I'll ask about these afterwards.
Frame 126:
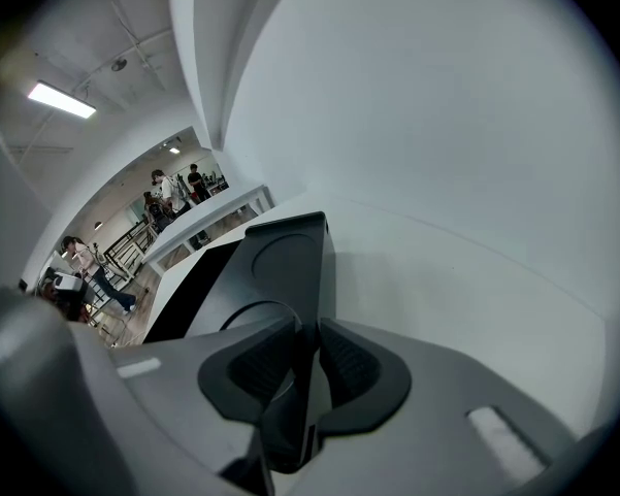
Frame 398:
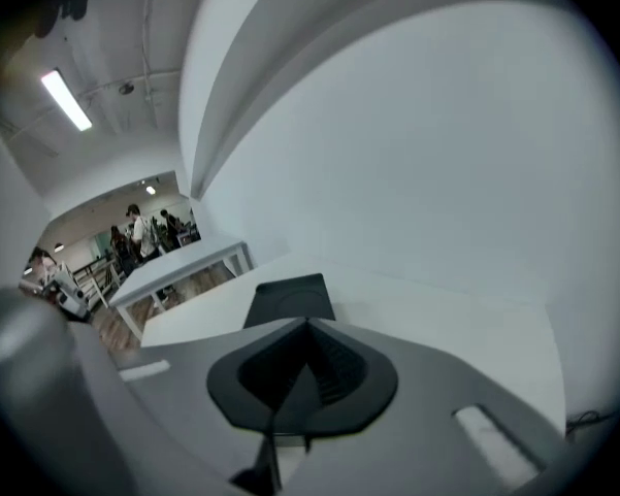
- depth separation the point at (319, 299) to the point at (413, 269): 6.7 centimetres
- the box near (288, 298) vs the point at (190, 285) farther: the point at (190, 285)
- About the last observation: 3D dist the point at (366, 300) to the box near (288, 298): 16.5 centimetres
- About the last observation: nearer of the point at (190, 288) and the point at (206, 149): the point at (206, 149)
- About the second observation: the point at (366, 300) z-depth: 30.7 centimetres
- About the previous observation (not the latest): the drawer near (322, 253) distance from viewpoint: 15.4 centimetres
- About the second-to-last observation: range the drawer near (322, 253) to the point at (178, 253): 343.2 centimetres
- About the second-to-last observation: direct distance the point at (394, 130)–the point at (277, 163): 56.7 centimetres
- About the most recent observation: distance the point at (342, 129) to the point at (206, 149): 105.0 centimetres
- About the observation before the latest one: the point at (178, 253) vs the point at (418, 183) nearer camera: the point at (418, 183)
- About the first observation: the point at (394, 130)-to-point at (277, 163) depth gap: 45.2 centimetres
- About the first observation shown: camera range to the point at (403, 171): 22.3 centimetres
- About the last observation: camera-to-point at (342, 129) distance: 29.4 centimetres
